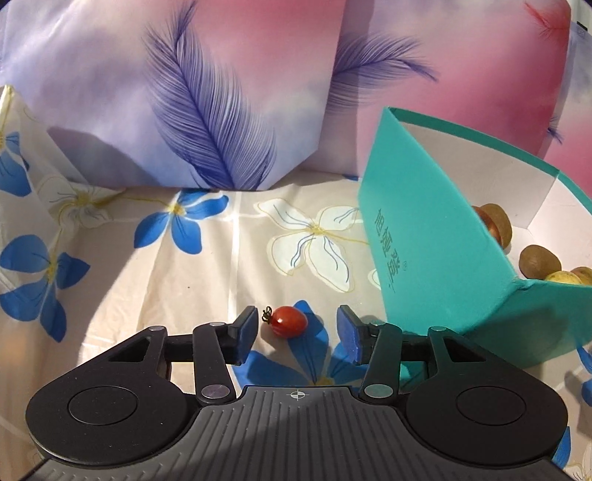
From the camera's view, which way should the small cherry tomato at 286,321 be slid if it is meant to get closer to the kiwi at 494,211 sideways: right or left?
right
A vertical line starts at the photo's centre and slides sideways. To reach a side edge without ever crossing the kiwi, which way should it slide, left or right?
left
